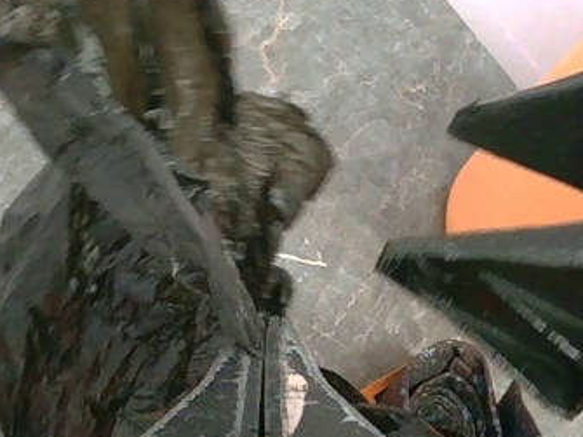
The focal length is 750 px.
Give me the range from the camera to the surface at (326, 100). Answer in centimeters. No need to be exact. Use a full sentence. The z-distance from the camera to the surface at (326, 100) is 66 centimeters.
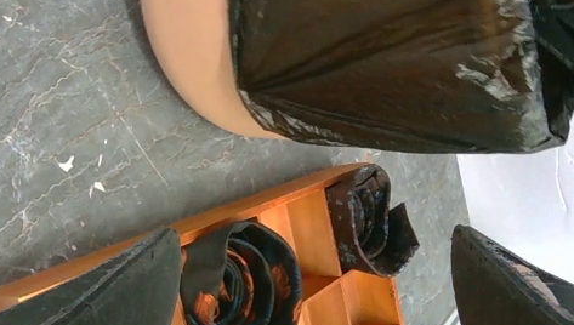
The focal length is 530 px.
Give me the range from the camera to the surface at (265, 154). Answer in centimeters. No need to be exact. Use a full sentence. The z-distance from the camera to the surface at (265, 154) is 47 centimeters.
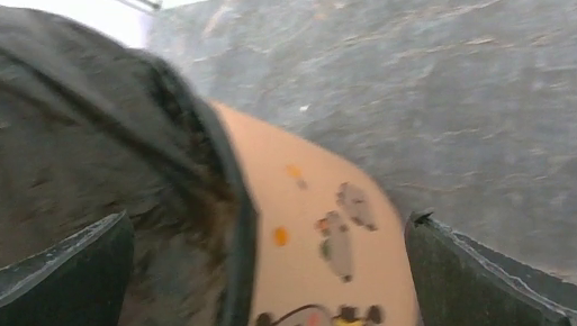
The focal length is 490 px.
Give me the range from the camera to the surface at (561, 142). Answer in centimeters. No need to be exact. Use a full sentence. The z-distance from the camera to the surface at (561, 142) is 24 centimeters.
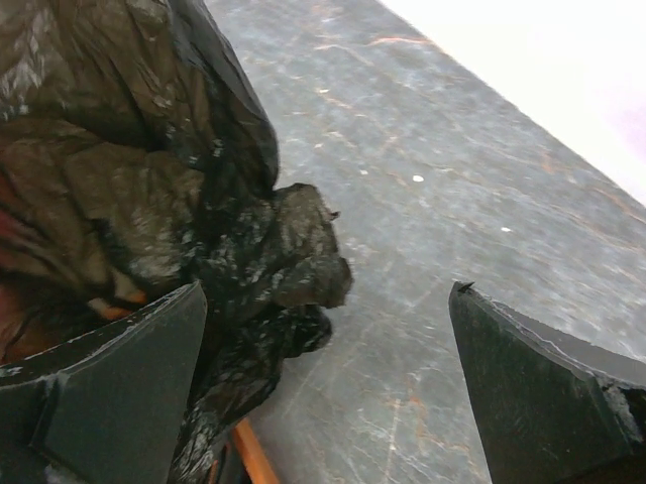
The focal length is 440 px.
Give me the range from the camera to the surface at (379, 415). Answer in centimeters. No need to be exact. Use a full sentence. The z-distance from the camera to the surface at (379, 415) is 34 centimeters.
